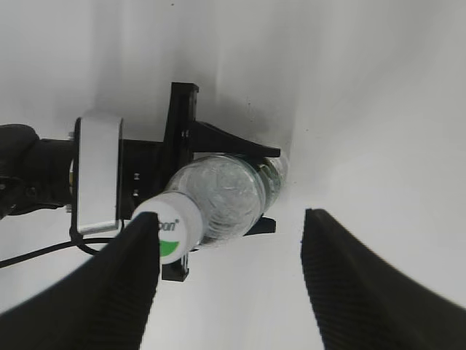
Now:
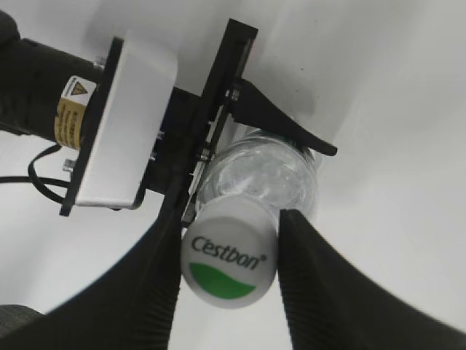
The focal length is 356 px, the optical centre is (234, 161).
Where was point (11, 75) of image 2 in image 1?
[35, 166]
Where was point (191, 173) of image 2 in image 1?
hidden
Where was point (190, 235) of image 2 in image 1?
moved
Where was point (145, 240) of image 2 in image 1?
on the gripper
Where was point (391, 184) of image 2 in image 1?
[350, 167]
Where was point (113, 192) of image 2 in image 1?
[99, 217]
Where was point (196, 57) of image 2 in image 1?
hidden
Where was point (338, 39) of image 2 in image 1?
[268, 68]
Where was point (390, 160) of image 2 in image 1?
[341, 147]
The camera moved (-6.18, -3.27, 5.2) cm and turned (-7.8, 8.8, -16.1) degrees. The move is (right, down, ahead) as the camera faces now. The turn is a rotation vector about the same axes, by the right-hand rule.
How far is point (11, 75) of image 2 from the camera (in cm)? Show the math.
In image 1: (35, 166)
Lens distortion: small
Without the rotation = (35, 166) rotated by (7.8, -8.8, 16.1) degrees = (-34, 45)
Disparity in x = -34 - 11 = -45 px
Pixels from centre = -34 - 234 = -268 px
Depth = (focal length · move right - pixels from centre · move ahead) / disparity = (356 · (-6.18) - (-268) · 5.2) / (-45) = (-2200.08 - (-1393.6)) / (-45) = -806.48 / (-45) = 17.9 cm
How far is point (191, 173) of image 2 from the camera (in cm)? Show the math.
In image 1: hidden, so can't triangulate
Depth ≈ 19.9 cm
